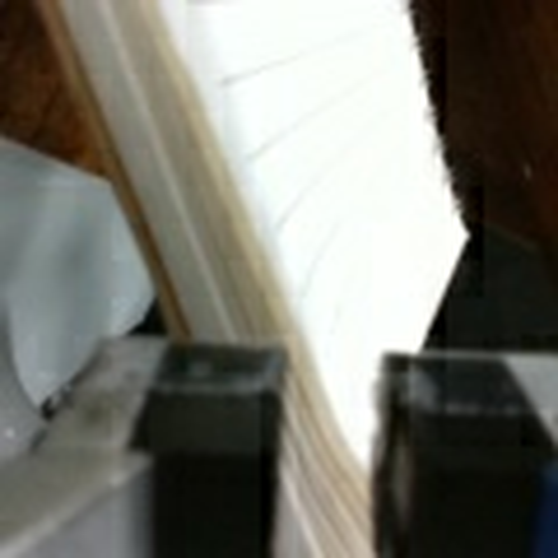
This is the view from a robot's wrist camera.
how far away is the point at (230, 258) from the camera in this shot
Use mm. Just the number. 68
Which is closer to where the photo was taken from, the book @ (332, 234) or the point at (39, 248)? book @ (332, 234)
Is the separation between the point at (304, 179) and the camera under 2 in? no
